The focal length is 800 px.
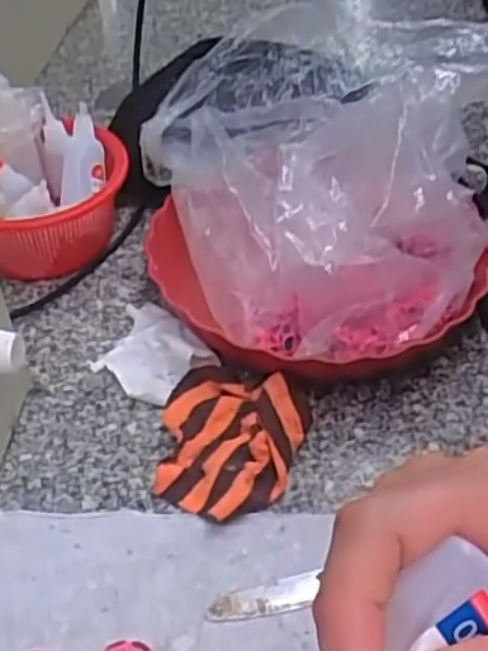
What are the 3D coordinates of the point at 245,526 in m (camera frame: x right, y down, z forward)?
(0.001, 0.118, 0.467)

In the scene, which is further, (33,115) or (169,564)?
(33,115)

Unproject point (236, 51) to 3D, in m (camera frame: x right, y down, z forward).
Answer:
(-0.006, -0.223, 0.669)

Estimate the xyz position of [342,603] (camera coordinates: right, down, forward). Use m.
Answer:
(0.022, 0.062, 0.177)

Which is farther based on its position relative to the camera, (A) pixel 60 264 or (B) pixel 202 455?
(A) pixel 60 264

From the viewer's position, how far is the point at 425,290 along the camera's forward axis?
56.5 cm

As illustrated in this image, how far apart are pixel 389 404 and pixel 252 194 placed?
0.20 meters

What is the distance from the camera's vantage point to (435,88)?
0.56 m

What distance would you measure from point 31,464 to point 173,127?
11.36 inches

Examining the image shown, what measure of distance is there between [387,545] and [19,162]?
533 millimetres

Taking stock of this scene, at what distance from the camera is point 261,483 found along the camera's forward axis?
482 millimetres

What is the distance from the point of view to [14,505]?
0.49 m

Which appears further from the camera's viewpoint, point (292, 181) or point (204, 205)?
point (204, 205)

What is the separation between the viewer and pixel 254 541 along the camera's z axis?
460 millimetres

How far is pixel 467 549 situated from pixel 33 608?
31.4 centimetres

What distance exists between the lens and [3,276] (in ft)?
2.08

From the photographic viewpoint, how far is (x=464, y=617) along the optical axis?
18.2 cm

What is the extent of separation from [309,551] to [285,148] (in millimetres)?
301

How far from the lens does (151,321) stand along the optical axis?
587 mm

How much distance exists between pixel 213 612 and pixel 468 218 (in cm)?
31.3

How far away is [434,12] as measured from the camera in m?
1.00

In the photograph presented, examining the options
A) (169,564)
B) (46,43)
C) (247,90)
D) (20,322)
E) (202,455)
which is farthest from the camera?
(46,43)

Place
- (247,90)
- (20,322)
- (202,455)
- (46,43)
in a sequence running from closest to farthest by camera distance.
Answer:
(202,455)
(20,322)
(247,90)
(46,43)
